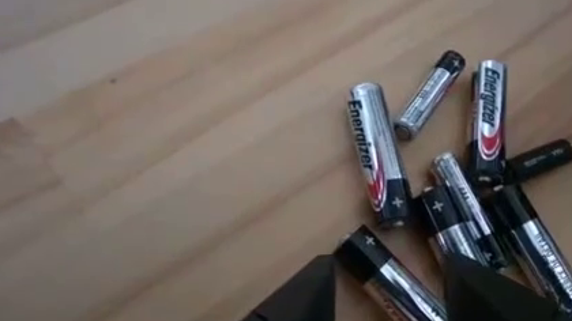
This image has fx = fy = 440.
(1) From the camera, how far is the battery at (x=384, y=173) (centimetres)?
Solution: 14.1 centimetres
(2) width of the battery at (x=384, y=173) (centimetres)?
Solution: 1.3 centimetres
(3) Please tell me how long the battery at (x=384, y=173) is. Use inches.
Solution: 2.0 inches
